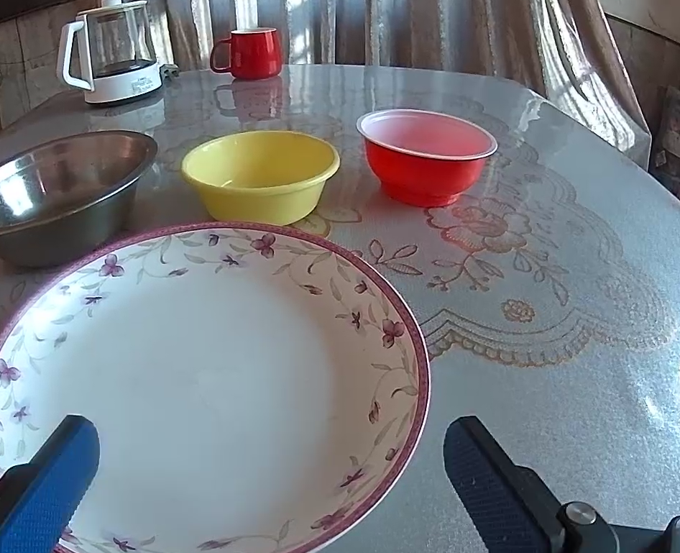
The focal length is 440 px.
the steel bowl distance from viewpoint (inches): 12
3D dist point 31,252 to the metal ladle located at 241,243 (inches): no metal ladle in this image
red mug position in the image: 249,52
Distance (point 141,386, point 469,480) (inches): 6
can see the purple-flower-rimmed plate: yes
